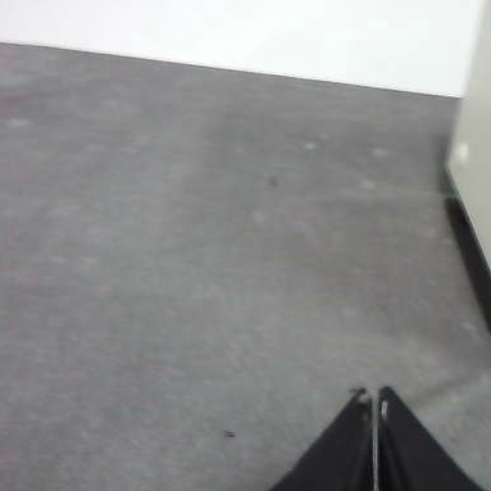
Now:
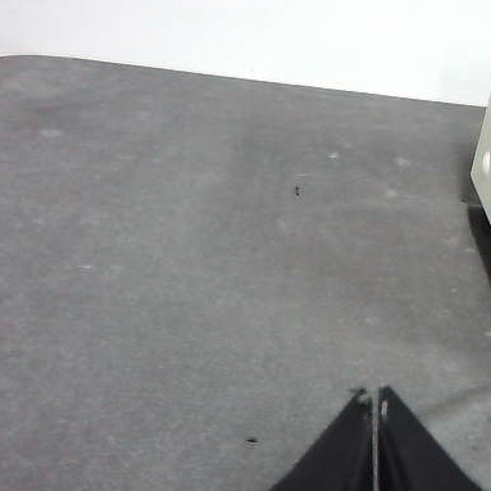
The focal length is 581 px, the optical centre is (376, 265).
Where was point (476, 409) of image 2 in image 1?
[454, 400]
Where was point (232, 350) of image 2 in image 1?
[209, 344]
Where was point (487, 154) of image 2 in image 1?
[464, 144]
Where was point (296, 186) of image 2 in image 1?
[273, 177]
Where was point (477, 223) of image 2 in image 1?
[455, 214]
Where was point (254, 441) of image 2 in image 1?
[232, 435]
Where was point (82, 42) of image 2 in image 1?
[50, 29]
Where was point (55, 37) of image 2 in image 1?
[23, 24]
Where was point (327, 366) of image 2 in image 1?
[305, 358]
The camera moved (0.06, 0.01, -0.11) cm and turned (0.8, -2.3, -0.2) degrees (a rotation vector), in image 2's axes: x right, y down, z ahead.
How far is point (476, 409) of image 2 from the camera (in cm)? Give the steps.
Same point in image 1: (454, 400)
Lens distortion: small
Corrected for the turn = (454, 400) rotated by (-0.8, 2.3, 0.2) degrees = (478, 410)
Parallax in x = 478 - 476 = 2 px, too small to triangulate
Estimated depth ≈ 28.5 cm
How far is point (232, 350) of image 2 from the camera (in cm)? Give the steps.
Same point in image 1: (209, 344)
Lens distortion: small
Corrected for the turn = (209, 344) rotated by (-0.8, 2.3, 0.2) degrees = (233, 351)
Parallax in x = 233 - 232 = 1 px, too small to triangulate
Estimated depth ≈ 29.7 cm
